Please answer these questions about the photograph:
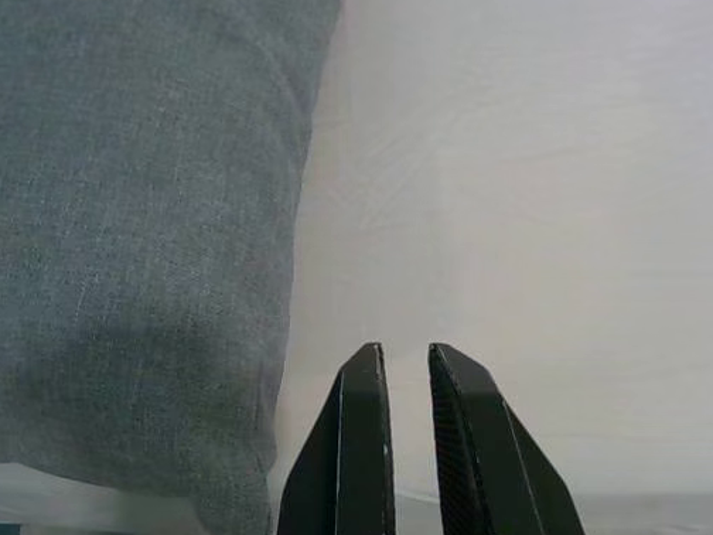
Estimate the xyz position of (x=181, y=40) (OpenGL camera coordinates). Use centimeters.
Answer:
(-7.3, 9.5, -24.1)

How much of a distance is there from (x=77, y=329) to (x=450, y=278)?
17.0 centimetres

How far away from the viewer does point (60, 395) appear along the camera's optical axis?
0.182 m

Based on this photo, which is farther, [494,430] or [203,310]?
[203,310]

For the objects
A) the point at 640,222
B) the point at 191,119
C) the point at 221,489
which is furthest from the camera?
the point at 640,222

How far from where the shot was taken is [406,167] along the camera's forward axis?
31.2 centimetres

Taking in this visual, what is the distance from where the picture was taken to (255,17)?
0.262 metres

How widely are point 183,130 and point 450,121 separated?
16.1 cm

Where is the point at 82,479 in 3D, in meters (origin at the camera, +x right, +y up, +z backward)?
(-0.096, -0.074, -0.196)

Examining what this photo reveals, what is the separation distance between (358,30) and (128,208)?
0.219 meters

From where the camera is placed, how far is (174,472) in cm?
17.6

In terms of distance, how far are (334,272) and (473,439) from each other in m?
0.212

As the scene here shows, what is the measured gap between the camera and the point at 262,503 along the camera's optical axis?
184mm

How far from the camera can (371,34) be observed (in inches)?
14.05

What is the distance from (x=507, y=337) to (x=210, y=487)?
15.4 centimetres

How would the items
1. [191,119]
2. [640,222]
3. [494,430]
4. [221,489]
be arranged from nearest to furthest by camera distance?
[494,430], [221,489], [191,119], [640,222]

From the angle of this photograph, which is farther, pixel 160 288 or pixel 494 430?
pixel 160 288

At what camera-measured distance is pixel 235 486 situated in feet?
0.586

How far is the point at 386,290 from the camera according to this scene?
0.926 feet

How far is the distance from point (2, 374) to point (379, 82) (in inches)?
9.74

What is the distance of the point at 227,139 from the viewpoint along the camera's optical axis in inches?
8.93

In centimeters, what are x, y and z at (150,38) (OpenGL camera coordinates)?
(-8.6, 9.5, -24.0)

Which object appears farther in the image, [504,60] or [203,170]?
[504,60]
